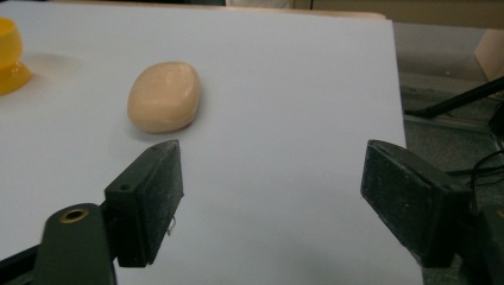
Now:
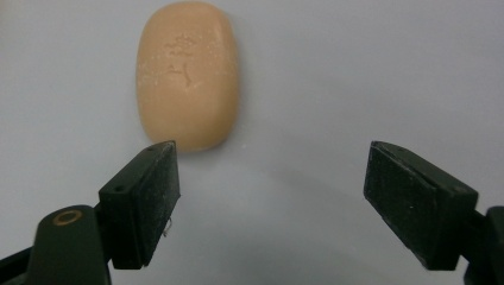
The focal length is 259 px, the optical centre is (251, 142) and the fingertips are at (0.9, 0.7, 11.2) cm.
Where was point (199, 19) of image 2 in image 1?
[177, 65]
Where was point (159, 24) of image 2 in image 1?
[150, 70]
